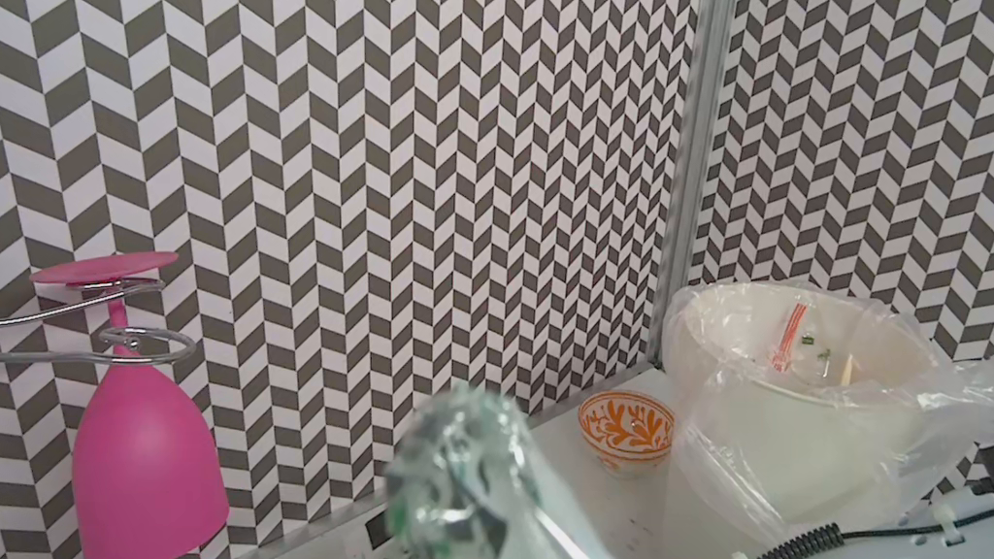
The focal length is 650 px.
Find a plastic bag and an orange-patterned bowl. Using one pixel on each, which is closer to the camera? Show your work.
Plastic bag: pixel (829, 415), depth ≈ 42.3 cm
Orange-patterned bowl: pixel (628, 423), depth ≈ 72.6 cm
Comparison: 42.3 < 72.6
Closer to the camera: plastic bag
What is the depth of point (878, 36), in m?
0.664
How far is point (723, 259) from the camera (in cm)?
84.2
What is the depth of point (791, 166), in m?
0.753
